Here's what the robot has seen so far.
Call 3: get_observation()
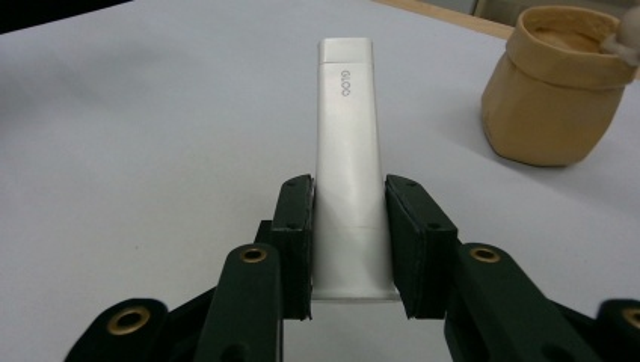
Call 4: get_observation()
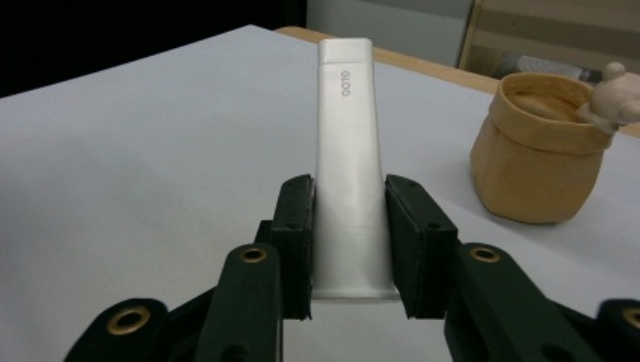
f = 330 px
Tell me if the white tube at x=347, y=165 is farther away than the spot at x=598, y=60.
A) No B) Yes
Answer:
A
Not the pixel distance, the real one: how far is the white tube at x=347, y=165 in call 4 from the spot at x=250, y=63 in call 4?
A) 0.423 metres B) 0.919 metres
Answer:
A
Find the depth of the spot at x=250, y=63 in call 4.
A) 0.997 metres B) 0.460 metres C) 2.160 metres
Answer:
B
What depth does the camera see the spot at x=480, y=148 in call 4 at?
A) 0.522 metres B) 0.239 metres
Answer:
B
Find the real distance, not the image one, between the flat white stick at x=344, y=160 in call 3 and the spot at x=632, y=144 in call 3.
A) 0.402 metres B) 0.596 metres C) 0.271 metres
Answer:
C
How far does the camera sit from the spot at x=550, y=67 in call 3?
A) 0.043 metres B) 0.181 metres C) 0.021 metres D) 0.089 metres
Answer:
B
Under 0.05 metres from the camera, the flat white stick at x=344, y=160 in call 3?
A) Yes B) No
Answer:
B
